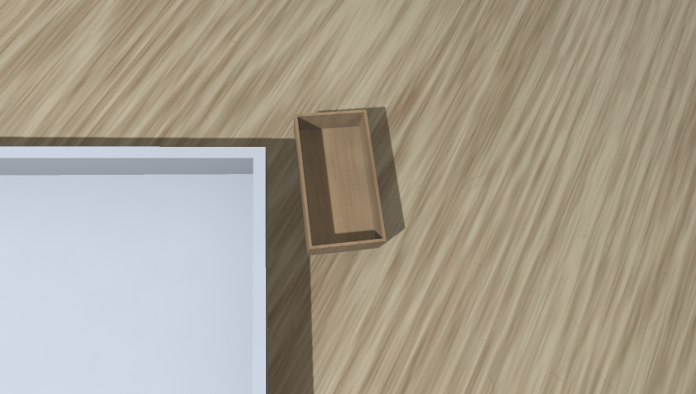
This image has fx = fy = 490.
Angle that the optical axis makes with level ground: 72 deg
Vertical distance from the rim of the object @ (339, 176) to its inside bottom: 0.02 m
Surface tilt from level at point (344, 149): 0 deg
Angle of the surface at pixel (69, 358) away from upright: 90 deg
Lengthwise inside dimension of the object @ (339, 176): 0.07 m
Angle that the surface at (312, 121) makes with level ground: 90 deg
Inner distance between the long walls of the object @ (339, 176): 0.04 m
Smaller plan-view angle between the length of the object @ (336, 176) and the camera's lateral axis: 82 deg
